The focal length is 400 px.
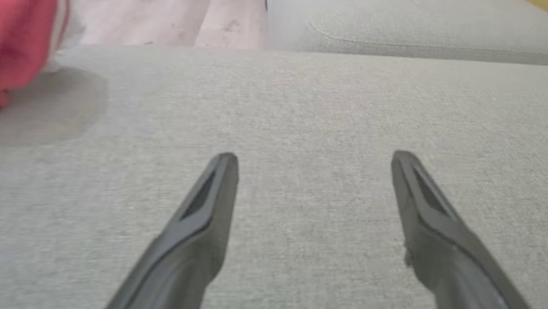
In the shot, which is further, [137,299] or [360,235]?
[360,235]

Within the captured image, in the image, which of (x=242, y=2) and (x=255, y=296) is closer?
(x=255, y=296)

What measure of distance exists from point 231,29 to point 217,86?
1.281 m

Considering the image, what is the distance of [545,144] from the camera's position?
0.260 metres

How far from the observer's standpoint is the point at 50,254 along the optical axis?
18.4 cm

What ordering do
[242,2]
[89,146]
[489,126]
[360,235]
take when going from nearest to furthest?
1. [360,235]
2. [89,146]
3. [489,126]
4. [242,2]

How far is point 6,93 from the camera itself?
0.296 metres

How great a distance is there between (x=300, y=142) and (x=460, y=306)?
0.189m

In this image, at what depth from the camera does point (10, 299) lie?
167mm

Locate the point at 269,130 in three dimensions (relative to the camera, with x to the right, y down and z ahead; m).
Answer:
(-0.002, -0.016, 0.262)

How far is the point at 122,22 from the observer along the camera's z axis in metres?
1.479

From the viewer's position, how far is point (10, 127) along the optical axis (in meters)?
0.260

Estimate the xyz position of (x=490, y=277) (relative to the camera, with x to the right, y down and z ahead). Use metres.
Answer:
(0.038, 0.022, 0.066)

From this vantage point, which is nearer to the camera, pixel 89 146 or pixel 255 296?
pixel 255 296

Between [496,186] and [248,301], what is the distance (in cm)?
15.8

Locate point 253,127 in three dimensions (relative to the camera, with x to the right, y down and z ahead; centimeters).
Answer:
(-1.3, -1.8, 26.5)

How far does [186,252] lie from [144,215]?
0.133 metres

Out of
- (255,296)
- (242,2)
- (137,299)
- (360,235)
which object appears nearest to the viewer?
(137,299)

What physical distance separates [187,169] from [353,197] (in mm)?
94

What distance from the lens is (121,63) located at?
0.348 m

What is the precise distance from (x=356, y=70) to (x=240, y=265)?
0.238 meters

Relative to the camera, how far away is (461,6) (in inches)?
25.46

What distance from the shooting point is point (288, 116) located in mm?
279
